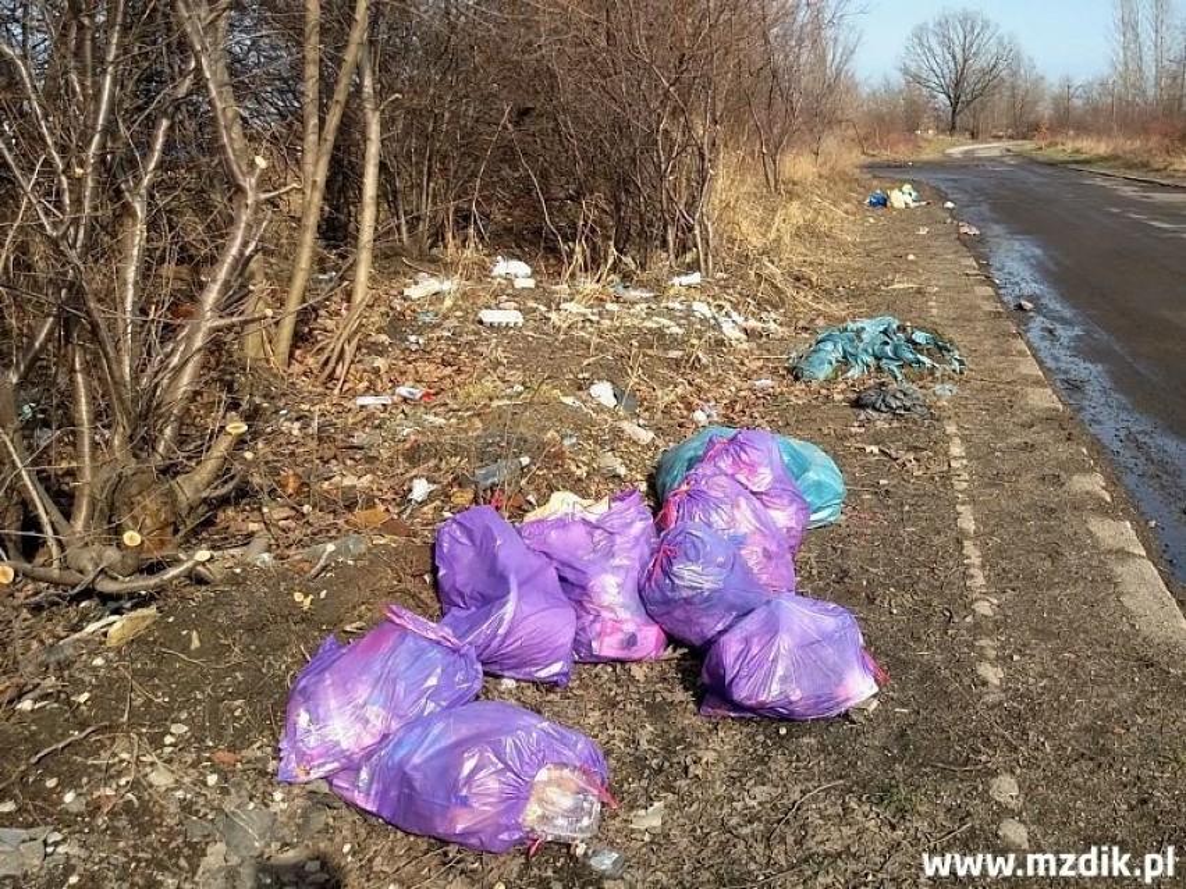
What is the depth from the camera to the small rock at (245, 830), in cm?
261.1
